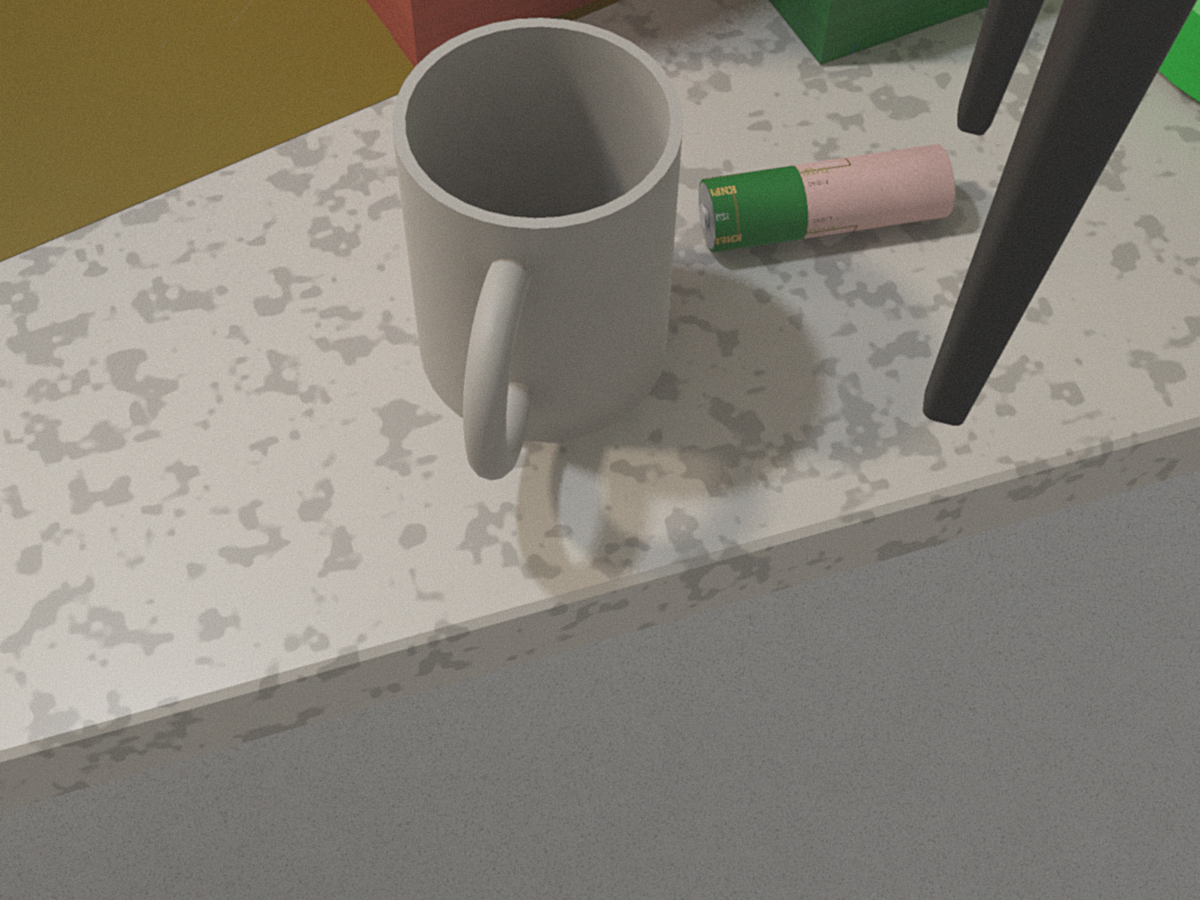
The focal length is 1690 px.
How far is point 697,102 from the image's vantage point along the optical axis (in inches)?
20.37

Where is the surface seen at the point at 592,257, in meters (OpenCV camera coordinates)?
(-0.002, -0.044, 0.389)

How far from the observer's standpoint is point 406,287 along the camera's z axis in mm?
475

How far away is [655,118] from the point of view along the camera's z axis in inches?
16.26

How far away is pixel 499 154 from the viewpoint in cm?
44.6

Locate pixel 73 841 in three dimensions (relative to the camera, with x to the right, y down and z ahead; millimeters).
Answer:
(-406, 302, 1301)

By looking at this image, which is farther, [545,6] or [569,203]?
[545,6]

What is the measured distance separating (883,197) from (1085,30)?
1.007 ft

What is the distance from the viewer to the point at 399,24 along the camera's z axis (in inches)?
20.41

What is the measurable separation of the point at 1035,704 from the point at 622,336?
1.04m

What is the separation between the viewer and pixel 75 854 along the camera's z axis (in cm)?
129.5

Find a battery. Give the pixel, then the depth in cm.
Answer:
(826, 197), 47.1 cm

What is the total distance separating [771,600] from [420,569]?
3.360 ft

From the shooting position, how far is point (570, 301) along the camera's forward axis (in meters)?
0.40

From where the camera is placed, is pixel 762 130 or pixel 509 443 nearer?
pixel 509 443

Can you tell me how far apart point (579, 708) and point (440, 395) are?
37.14 inches

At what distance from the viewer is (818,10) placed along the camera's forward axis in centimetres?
51.4

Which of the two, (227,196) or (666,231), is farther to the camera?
(227,196)
